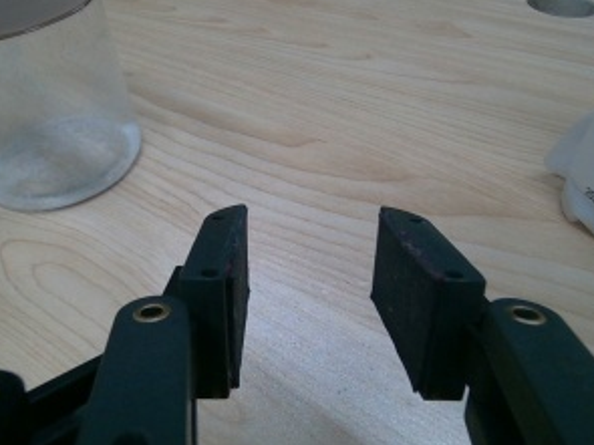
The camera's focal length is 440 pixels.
**Question:** So how far away from us is the point at (47,156) in this picture? [centimetres]
**Answer:** 17.4 cm

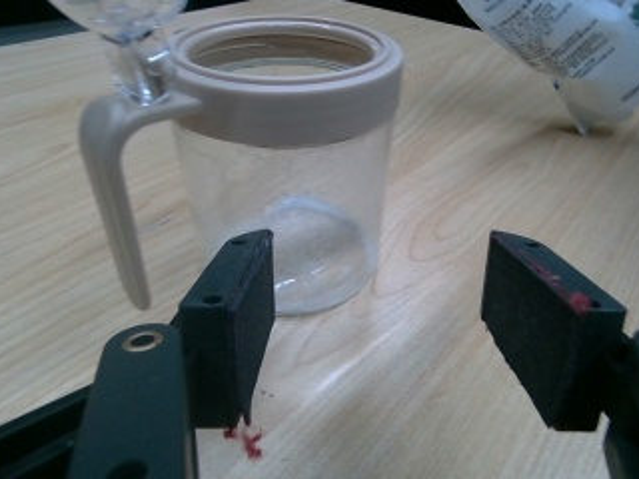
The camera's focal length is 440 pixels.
**Question:** So how far away from us is the jar seen at (284,150) in this picture? [centimetres]
**Answer:** 12.6 cm

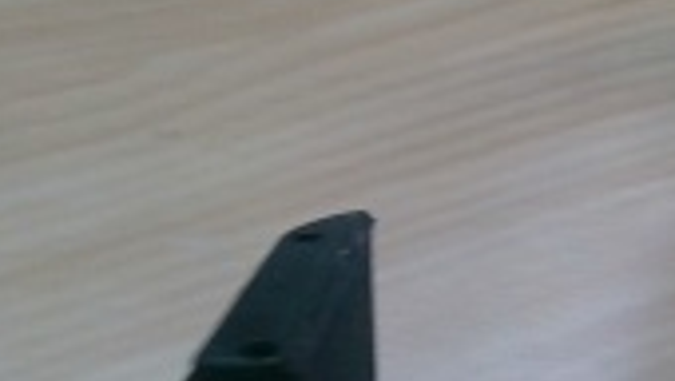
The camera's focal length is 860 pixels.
**Question:** So how far away from us is the point at (319,25) in this picture? [centimetres]
**Answer:** 21.6 cm

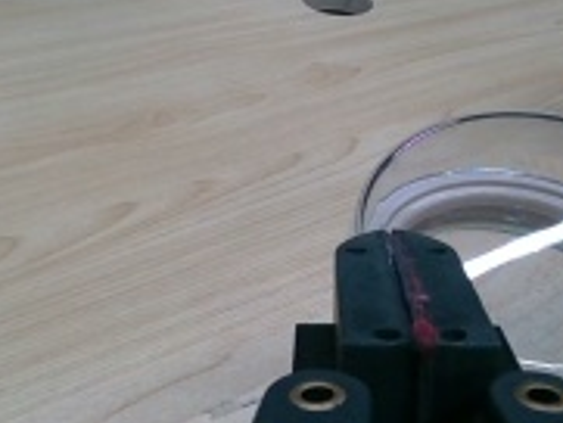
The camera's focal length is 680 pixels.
**Question:** So how far away from us is the cup seen at (552,265) in this picture? [centimetres]
**Answer:** 14.7 cm

